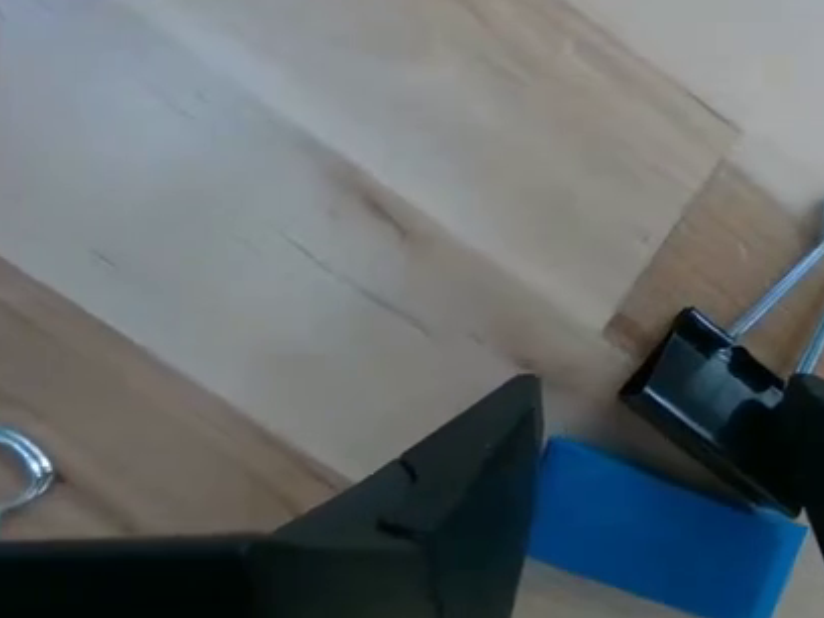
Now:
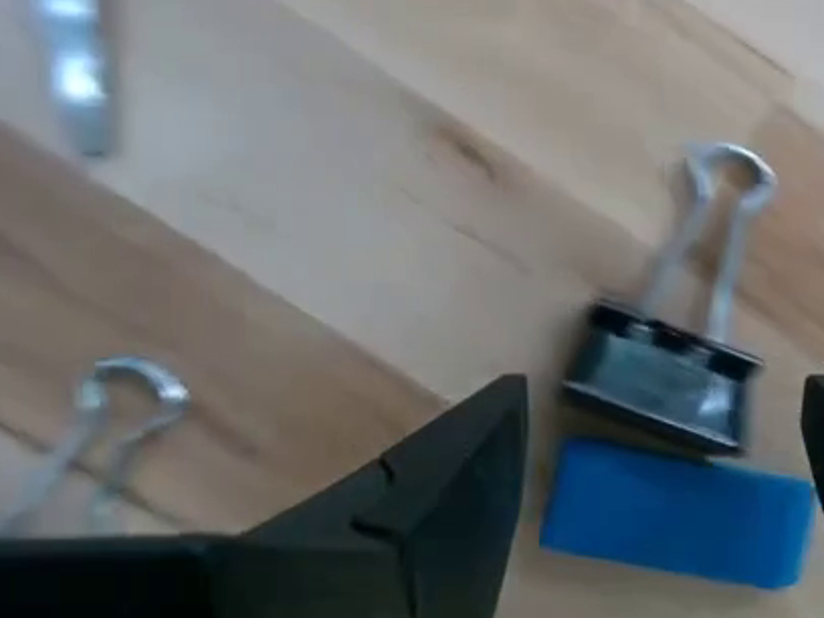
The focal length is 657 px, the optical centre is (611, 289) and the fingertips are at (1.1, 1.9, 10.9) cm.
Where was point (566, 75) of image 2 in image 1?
[490, 126]
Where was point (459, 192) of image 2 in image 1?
[367, 253]
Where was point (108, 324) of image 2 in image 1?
out of view
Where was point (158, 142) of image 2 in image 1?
[23, 186]
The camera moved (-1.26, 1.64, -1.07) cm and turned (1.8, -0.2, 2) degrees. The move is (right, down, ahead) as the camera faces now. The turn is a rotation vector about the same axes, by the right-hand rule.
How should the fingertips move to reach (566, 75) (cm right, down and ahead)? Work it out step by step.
Same point in image 1: (490, 126)
Lens distortion: small
Corrected for the turn = (490, 126) rotated by (-1.8, 0.2, -2) degrees = (488, 152)
Shift in x = 488 - 566 = -78 px
Pixels from centre = 488 - 611 = -123 px
Depth = (focal length · move right - pixels from centre · move ahead) / shift = (657 · (-1.26) - (-123) · (-1.07)) / (-78) = (-827.82 - 131.61) / (-78) = -959.43 / (-78) = 12.3 cm
Right of the camera = (x - centre x) · depth / focal length = (566 - 611) · 12.3 / 657 = -0.8 cm
Down from the camera = (y - centre y) · depth / focal length = (75 - 289) · 12.3 / 657 = -4.0 cm
From the fingertips = (right, down, depth) - fingertips = (-0.8, -4.0, 12.3) - (1.1, 1.9, 10.9) = (-1.9, -5.9, 1.4) cm
If I closed now, would that point be between the fingertips? no
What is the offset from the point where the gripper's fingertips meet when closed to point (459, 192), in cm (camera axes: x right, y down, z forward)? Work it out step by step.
Same point in image 1: (367, 253)
Lens distortion: small
Corrected for the turn = (367, 253) rotated by (-1.8, 0.2, -2) degrees = (369, 282)
Shift in x = 369 - 459 = -90 px
Pixels from centre = 369 - 611 = -242 px
Depth = (focal length · move right - pixels from centre · move ahead) / shift = (657 · (-1.26) - (-242) · (-1.07)) / (-90) = (-827.82 - 258.94) / (-90) = -1086.76 / (-90) = 12.1 cm
Right of the camera = (x - centre x) · depth / focal length = (459 - 611) · 12.1 / 657 = -2.8 cm
Down from the camera = (y - centre y) · depth / focal length = (192 - 289) · 12.1 / 657 = -1.8 cm
From the fingertips = (right, down, depth) - fingertips = (-2.8, -1.8, 12.1) - (1.1, 1.9, 10.9) = (-3.9, -3.7, 1.2) cm
If I closed now, would that point be between the fingertips? no
